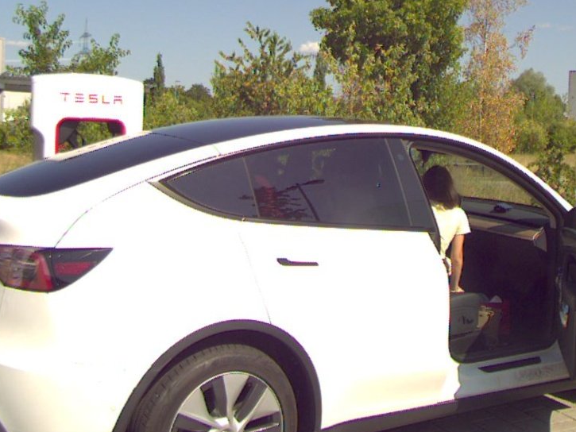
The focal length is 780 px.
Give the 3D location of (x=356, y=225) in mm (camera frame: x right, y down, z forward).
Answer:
(316, 42, 3636)

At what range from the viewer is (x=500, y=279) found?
5.00m

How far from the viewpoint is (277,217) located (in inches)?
134

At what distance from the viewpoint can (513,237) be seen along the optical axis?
14.8ft

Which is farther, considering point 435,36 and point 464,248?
point 435,36

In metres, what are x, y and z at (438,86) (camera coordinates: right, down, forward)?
(2.83, -2.32, 14.47)

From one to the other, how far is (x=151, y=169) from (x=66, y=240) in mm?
485

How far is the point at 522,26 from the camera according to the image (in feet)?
94.5

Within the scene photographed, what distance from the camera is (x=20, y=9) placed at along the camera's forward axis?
23.5 ft

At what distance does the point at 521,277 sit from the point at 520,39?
26.0 metres

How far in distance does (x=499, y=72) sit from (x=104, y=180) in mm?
28305

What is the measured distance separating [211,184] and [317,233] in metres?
0.52

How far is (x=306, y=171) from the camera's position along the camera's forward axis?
4.40 meters

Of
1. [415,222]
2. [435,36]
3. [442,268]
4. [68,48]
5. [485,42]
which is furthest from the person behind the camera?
[485,42]

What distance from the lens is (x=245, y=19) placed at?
32349 millimetres

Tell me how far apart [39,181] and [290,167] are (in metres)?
1.70

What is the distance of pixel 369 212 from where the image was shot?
3.68 m

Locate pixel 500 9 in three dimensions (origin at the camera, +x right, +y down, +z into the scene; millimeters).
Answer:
(8216, -7683, 29599)

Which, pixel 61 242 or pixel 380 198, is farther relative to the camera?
pixel 380 198

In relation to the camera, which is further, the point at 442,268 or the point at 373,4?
the point at 373,4

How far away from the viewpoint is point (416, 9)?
43.9 feet

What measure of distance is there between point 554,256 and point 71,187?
2.45 meters

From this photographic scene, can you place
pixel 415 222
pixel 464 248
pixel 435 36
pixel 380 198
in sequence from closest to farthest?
pixel 380 198 < pixel 415 222 < pixel 464 248 < pixel 435 36
